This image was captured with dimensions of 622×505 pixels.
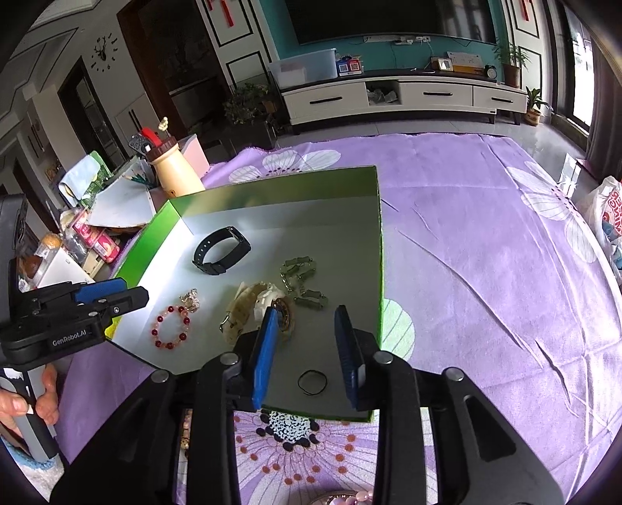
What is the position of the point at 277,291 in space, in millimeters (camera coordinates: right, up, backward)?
(-24, -31, -189)

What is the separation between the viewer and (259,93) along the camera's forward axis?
1551 mm

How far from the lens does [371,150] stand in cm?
38.6

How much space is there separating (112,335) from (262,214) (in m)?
0.236

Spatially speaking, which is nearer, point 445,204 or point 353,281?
point 353,281

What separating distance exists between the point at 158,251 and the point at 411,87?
1.794 meters

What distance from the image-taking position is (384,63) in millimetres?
1399

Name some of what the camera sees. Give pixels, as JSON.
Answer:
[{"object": "box", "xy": [378, 240]}, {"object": "cream watch", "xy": [253, 306]}, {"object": "black ring", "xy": [312, 382]}]

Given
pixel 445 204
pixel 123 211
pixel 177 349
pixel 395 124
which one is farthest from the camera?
pixel 395 124

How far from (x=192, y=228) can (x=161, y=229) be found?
0.054m

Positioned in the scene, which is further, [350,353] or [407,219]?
[407,219]

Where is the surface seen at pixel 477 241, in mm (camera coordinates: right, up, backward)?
(179, 12, -207)

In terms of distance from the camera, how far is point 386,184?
0.307 meters

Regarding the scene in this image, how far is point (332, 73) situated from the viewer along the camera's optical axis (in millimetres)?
1337

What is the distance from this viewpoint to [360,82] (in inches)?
52.31

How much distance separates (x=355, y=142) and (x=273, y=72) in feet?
4.738

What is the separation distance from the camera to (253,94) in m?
1.556

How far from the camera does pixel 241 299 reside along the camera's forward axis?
21.4cm
